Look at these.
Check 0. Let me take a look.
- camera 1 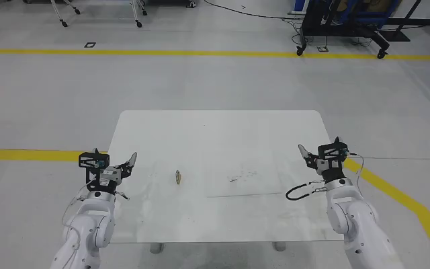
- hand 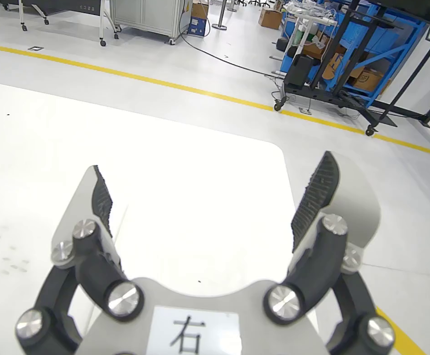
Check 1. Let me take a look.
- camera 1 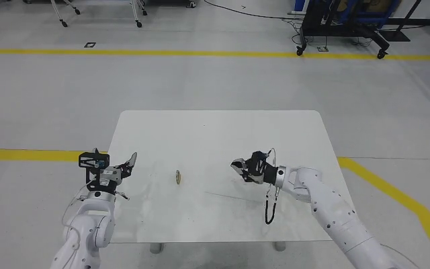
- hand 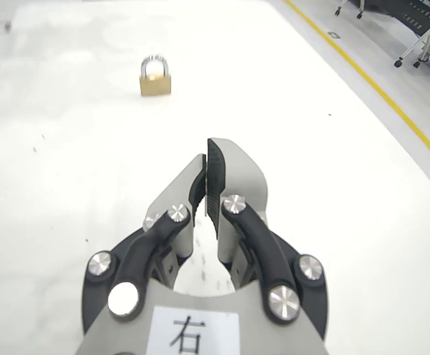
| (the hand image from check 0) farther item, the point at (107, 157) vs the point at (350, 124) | point at (350, 124) |
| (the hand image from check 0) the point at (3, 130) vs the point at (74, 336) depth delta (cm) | 28 |
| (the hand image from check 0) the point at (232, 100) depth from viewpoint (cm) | 206 |
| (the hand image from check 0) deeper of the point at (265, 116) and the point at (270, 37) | point at (270, 37) |
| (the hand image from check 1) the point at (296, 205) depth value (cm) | 27 |
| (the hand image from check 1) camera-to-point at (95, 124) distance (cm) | 27 |
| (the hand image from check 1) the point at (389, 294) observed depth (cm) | 24 |
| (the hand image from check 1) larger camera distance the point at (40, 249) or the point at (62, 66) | point at (62, 66) |
